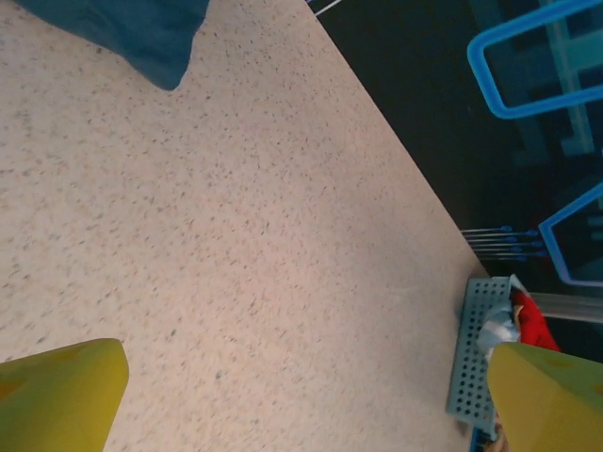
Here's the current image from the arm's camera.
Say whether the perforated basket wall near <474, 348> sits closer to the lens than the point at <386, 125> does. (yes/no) no
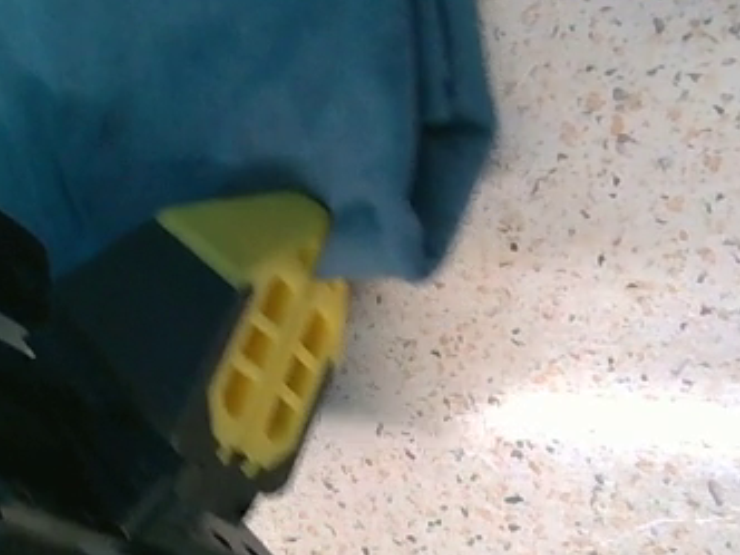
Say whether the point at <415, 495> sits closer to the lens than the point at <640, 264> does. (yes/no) no
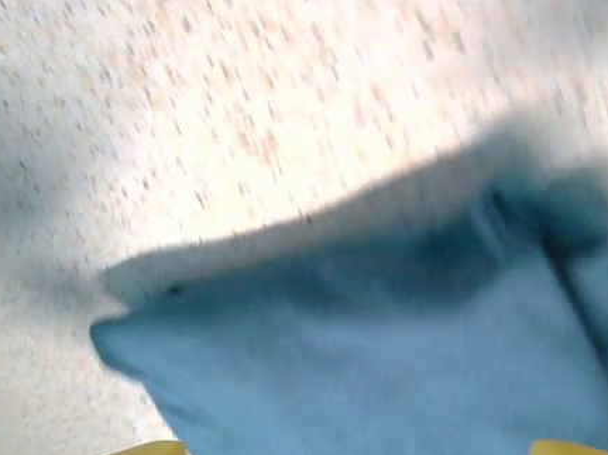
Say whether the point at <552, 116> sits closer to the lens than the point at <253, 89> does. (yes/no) yes
